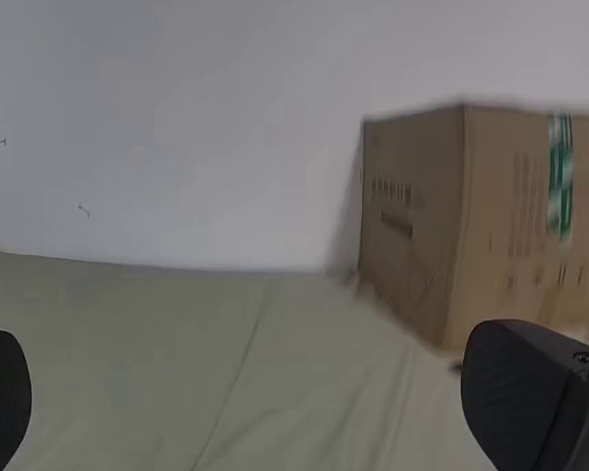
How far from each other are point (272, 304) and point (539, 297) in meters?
0.713

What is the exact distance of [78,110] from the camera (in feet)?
3.570

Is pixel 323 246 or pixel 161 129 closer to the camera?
pixel 161 129

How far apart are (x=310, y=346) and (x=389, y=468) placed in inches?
16.11

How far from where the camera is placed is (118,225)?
46.70 inches

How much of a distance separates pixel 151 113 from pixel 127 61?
0.650ft

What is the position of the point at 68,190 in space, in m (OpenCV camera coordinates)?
(-0.743, -0.122, 1.136)

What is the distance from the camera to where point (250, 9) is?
3.651 ft

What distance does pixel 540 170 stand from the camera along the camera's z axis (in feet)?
2.381

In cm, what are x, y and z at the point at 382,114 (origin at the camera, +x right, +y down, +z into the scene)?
(30.7, -39.6, 125.5)

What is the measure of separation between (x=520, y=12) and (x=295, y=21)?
3.240 feet

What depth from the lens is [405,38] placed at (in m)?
1.215

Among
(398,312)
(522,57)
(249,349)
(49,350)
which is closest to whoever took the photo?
(49,350)

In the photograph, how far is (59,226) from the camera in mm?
1154

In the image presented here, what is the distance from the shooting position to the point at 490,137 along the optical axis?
2.269ft

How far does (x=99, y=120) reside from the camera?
1107 millimetres

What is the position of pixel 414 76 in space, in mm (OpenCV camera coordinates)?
(437, -534, 1248)

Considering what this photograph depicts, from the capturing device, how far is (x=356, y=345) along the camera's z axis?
3.088ft

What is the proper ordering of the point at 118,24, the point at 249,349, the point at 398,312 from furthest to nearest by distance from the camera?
the point at 118,24 → the point at 398,312 → the point at 249,349

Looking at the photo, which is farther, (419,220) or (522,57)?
(522,57)

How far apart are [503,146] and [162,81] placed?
994 mm

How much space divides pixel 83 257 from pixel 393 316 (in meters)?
0.979
